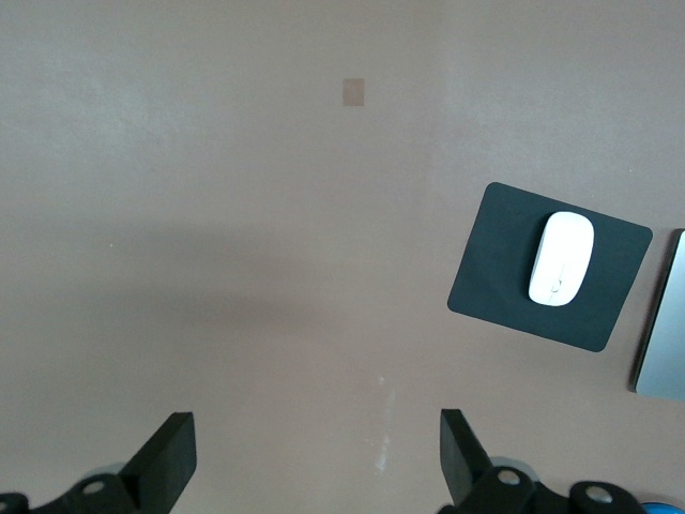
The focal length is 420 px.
nearer item, the mouse at pixel (x=560, y=274) vs the spot at (x=528, y=489)	The spot at (x=528, y=489)
deeper object, the spot at (x=536, y=254) vs the spot at (x=78, y=451)	The spot at (x=78, y=451)
straight-line distance the spot at (x=528, y=489) to the mouse at pixel (x=560, y=274)	43.0 cm
lens-to-spot at (x=471, y=384) distance	52.8 cm
the spot at (x=285, y=448) depth (from camera)	55.4 cm
3D dist the spot at (x=536, y=254) to the spot at (x=167, y=268)	44.4 cm
